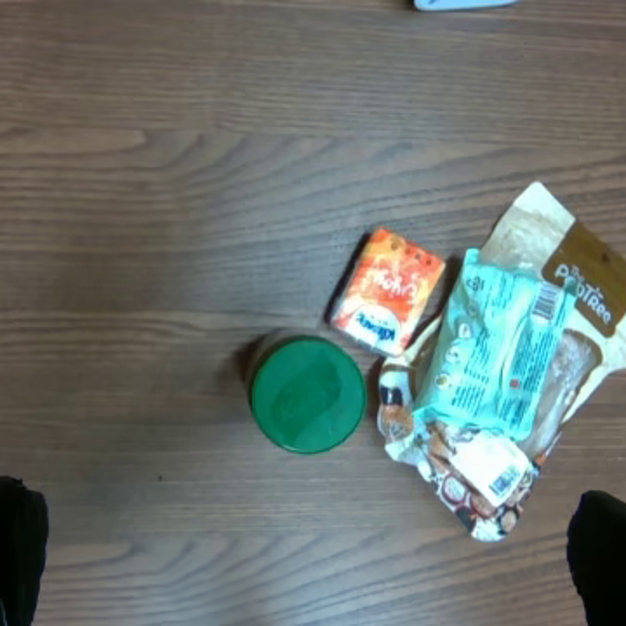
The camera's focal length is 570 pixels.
The Euclidean distance from the gripper fingertips to the teal packet at column 506, row 312 is 311mm.
